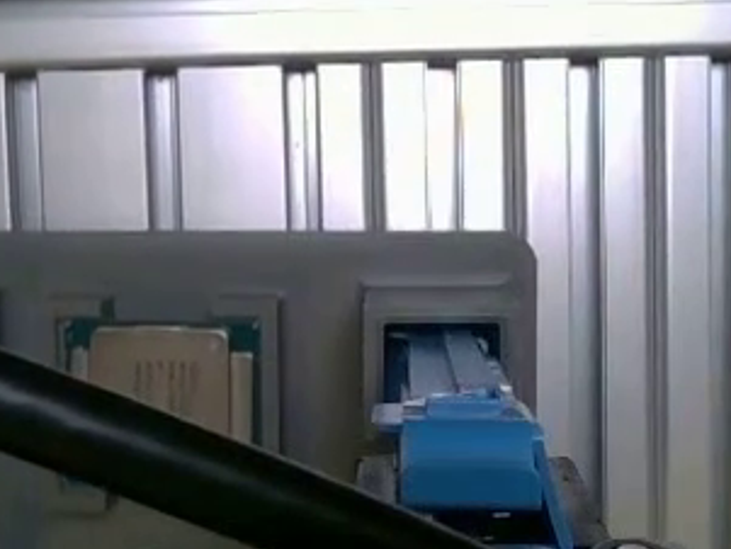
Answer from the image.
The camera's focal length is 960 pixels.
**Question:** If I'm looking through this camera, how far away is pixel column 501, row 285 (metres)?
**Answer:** about 0.268 m

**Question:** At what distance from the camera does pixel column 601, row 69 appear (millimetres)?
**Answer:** about 268 mm

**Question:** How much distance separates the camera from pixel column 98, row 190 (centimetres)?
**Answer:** about 27.1 cm

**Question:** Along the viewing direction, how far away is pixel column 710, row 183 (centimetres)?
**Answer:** about 27.0 cm

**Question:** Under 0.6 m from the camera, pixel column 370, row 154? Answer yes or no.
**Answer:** yes

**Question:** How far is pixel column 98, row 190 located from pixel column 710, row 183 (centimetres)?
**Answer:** about 17.4 cm

